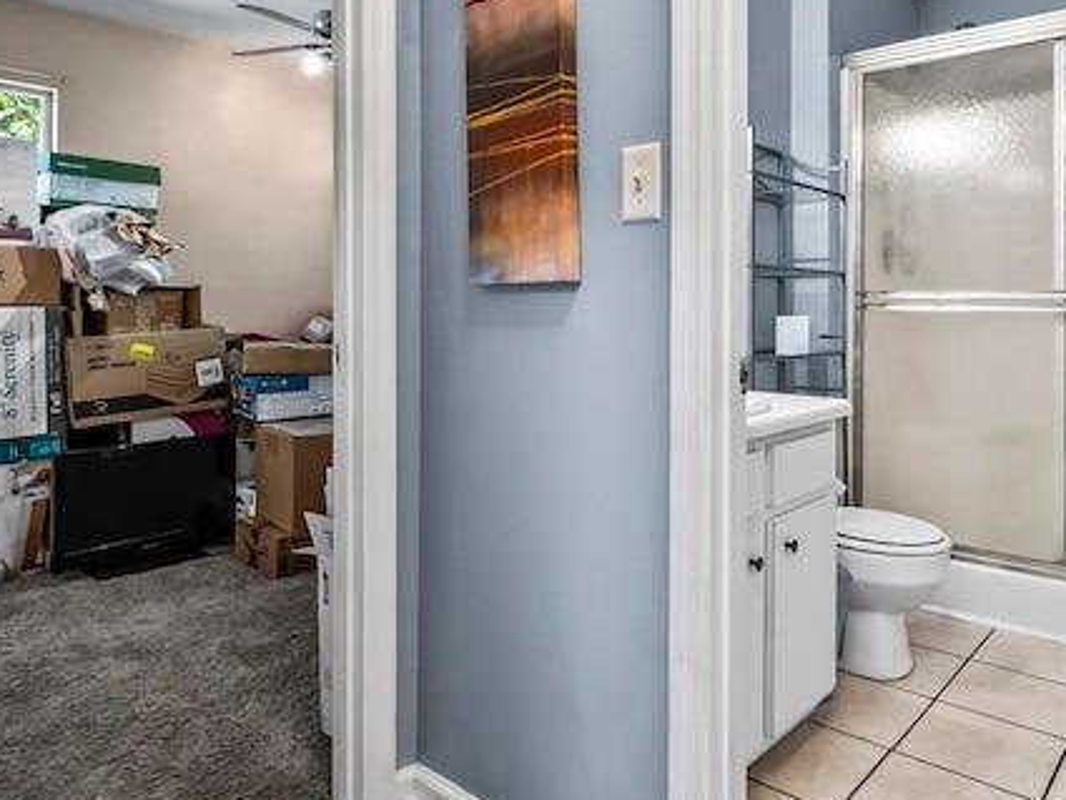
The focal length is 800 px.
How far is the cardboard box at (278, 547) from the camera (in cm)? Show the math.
Edge pixels: (233, 547), (312, 548)
Physical size ≈ 31.7 cm
Apparent size = √((312 - 233)² + (548 - 547)²) = 79 px
Depth = focal length · physical size / apparent size = 800 · 31.7 / 79 = 321.0 cm
